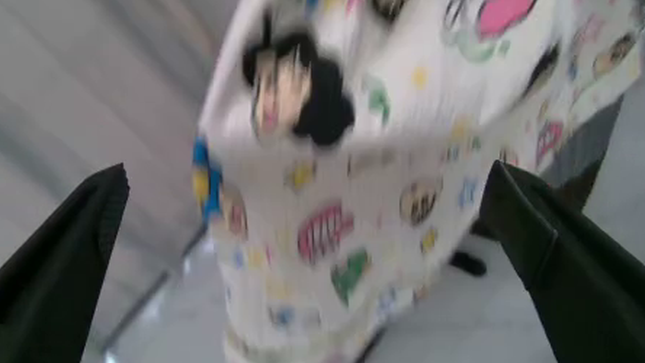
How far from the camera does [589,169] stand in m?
1.131

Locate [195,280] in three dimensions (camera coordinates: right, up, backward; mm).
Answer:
(-423, -331, -1526)

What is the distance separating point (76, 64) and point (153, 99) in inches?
9.99

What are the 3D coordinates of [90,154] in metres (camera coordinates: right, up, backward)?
(-0.677, 0.079, -1.312)

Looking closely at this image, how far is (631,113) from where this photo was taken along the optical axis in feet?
4.259

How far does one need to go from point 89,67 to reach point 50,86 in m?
0.118

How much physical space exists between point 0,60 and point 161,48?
1.357 ft

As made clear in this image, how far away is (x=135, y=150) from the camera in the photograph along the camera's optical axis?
141.9 cm

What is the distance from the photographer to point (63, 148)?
48.92 inches

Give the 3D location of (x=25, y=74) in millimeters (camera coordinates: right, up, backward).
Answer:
(-749, 271, -1114)

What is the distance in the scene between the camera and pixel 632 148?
1.238 meters

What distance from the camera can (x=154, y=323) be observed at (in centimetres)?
148.1

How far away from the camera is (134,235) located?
4.692ft

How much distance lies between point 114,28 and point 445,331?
1147mm

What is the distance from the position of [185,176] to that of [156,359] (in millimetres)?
594

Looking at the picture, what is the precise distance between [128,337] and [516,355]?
1.145 m

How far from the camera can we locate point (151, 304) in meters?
1.525

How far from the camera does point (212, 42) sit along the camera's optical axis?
1.388 meters
